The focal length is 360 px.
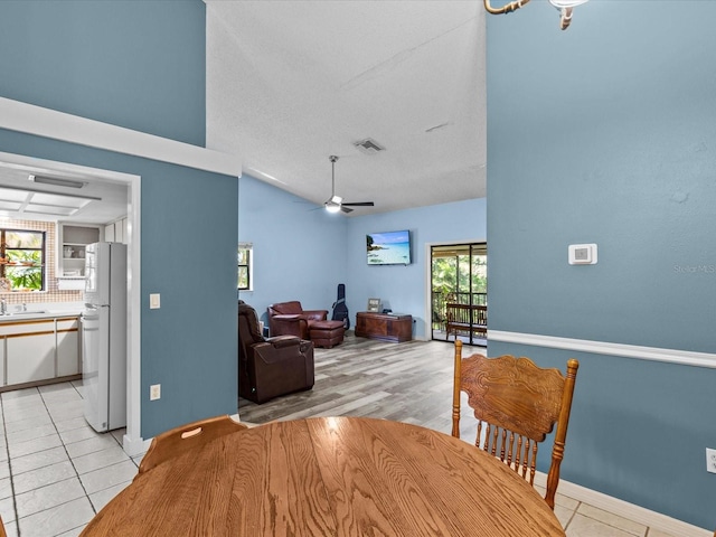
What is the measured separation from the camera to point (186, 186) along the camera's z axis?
3031mm

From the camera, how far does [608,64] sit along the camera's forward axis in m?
2.10

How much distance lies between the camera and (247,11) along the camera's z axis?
3.28 metres

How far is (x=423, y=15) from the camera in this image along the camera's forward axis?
9.50 ft

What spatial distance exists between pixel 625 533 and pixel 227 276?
3236mm

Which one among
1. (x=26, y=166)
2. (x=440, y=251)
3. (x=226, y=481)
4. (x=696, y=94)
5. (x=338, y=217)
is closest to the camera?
(x=226, y=481)

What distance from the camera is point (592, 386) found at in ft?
7.04

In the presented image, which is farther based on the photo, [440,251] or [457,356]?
[440,251]

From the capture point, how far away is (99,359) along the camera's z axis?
305 cm

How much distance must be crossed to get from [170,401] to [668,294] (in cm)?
348

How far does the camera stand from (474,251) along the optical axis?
285 inches

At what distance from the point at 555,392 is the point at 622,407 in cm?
111

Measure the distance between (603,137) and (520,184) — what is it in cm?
51

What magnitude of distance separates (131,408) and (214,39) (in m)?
3.54

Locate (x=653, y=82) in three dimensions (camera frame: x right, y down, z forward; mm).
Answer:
(1611, -1014, 1962)

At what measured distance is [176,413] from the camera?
297 cm

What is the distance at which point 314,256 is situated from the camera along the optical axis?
859cm

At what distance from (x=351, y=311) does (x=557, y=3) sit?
26.7ft

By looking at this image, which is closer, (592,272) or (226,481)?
(226,481)

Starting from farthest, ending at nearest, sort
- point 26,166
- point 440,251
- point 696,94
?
point 440,251 → point 26,166 → point 696,94

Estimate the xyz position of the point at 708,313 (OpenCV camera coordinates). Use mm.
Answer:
(1764, 228, 1812)

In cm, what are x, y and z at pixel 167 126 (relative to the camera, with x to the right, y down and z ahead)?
(-161, -119, 304)
